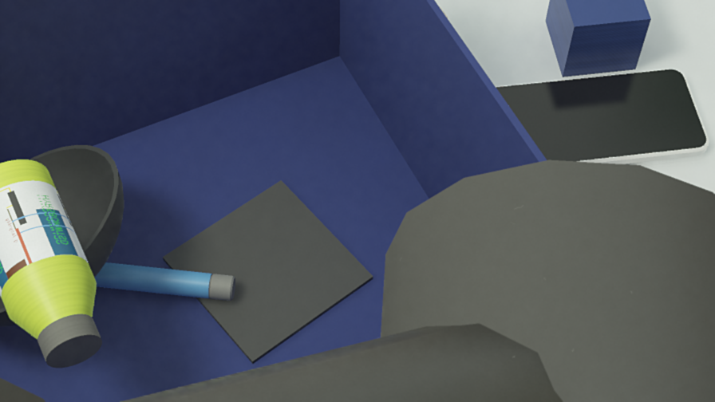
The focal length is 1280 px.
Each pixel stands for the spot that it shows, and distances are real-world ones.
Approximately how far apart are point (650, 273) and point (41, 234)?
42.2 centimetres

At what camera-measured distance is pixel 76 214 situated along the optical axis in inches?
31.68

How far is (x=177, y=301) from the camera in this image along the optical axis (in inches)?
31.75

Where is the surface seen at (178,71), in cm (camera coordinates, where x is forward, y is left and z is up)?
(85.3, 11.9, 8.6)

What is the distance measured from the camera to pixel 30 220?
26.46 inches

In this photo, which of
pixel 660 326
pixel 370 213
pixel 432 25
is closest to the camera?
pixel 660 326

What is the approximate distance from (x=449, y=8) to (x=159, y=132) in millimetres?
237

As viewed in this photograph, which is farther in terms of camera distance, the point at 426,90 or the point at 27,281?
the point at 426,90

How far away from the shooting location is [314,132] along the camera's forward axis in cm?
88.3

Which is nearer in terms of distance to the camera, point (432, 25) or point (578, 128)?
point (432, 25)

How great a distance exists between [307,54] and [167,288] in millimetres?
208

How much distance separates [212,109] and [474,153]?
22.6cm

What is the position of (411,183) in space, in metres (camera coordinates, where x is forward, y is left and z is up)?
(0.860, -0.036, 0.012)

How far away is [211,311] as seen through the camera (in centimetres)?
79.9

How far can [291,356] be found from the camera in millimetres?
786

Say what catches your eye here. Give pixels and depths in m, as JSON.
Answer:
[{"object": "bottle", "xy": [45, 266], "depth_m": 0.658}, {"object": "block", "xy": [597, 34], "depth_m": 0.883}, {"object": "tile", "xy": [271, 269], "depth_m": 0.816}, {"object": "marker", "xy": [166, 281], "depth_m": 0.793}]

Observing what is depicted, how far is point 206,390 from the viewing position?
274mm

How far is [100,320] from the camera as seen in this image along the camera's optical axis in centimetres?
79.8
